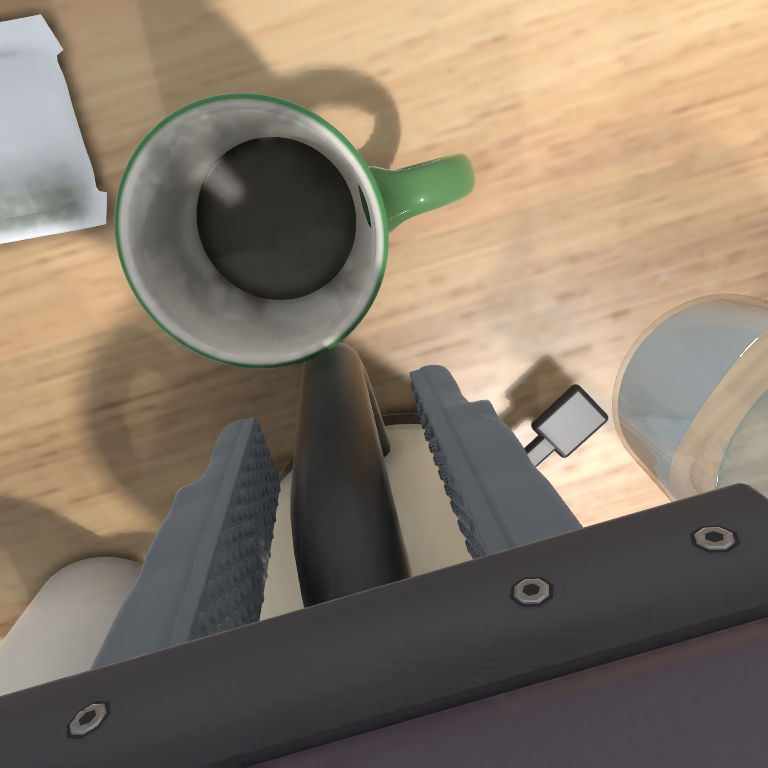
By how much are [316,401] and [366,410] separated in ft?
0.047

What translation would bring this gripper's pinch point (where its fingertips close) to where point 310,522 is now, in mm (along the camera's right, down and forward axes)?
(-3, 15, -59)

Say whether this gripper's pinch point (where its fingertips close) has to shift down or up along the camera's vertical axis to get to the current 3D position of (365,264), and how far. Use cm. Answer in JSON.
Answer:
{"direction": "up", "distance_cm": 5.4}

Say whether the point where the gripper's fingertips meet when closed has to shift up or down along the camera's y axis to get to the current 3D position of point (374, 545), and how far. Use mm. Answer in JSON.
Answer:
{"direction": "down", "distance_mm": 19}

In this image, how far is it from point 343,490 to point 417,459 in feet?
0.433

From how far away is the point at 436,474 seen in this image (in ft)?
0.814

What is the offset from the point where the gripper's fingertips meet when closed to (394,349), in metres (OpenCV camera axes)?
(0.017, -0.030, 0.108)

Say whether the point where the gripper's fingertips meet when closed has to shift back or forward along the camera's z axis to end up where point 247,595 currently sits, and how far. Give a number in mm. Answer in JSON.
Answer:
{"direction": "back", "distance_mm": 58}

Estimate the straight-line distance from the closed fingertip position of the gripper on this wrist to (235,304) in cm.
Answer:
8.9

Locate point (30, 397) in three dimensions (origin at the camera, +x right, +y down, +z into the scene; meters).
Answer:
(-0.166, 0.006, 0.285)

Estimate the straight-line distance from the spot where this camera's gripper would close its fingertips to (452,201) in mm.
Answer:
81

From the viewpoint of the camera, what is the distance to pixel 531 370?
0.303m

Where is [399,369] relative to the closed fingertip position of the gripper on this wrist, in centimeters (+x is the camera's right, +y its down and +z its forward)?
(2.0, -2.1, 11.2)

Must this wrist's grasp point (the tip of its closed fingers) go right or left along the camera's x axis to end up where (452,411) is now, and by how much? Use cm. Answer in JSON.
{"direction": "right", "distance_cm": 2.8}

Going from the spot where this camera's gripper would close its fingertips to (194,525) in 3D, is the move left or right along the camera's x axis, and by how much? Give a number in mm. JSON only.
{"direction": "left", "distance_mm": 26}

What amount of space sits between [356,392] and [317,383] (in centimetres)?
1.3

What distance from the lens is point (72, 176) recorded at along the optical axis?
25.0 centimetres

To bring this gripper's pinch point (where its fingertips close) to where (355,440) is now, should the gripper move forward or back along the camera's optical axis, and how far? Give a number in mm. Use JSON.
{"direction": "back", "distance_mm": 38}

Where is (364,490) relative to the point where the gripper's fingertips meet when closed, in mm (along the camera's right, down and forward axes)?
(8, 9, -55)

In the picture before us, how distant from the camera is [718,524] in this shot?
0.068 m
